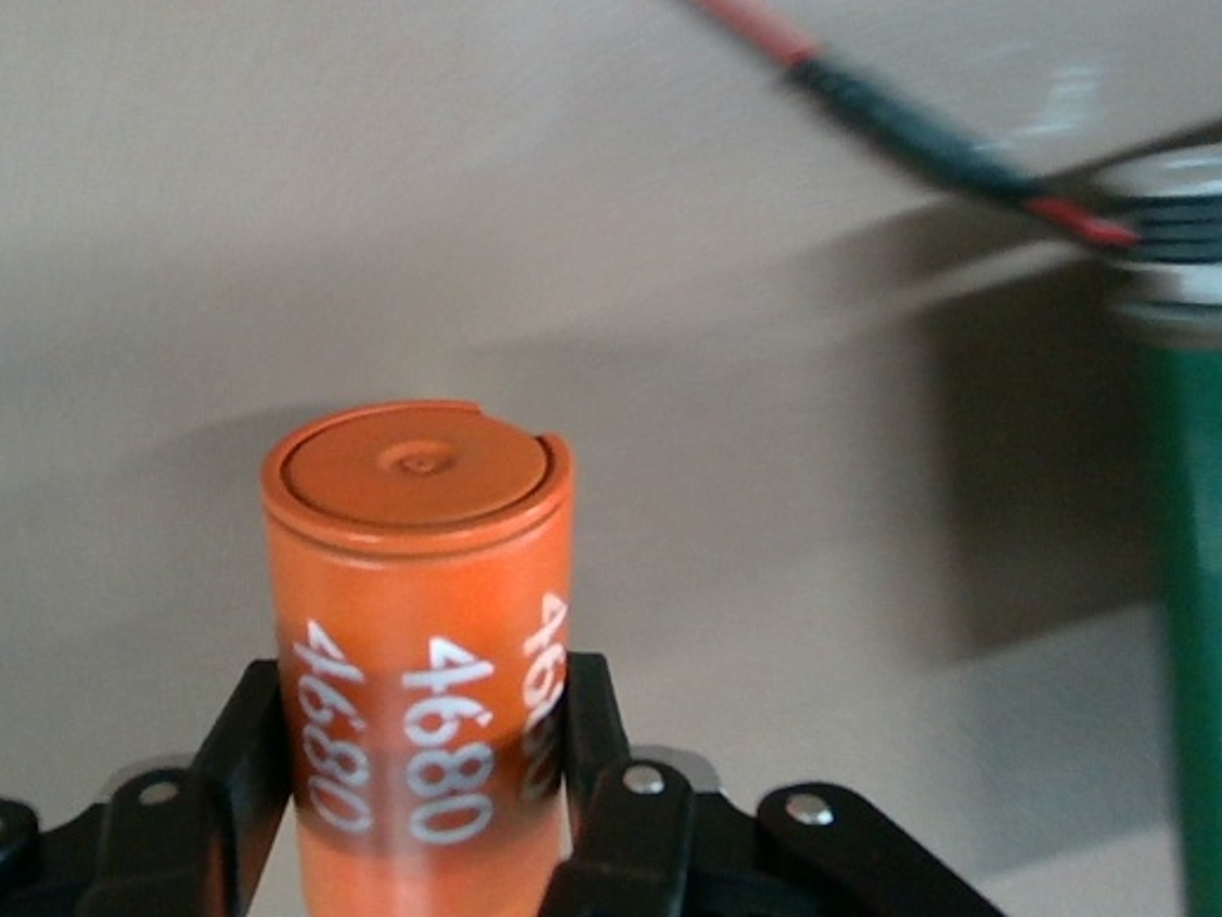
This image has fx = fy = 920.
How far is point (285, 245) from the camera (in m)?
0.185
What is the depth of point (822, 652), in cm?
22.5
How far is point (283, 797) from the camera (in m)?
0.148
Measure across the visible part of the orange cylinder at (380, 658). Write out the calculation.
True size ≈ 4.2 cm
Edge pixels: (280, 658), (564, 658)
Size in the image = 564 − 280 = 284 px
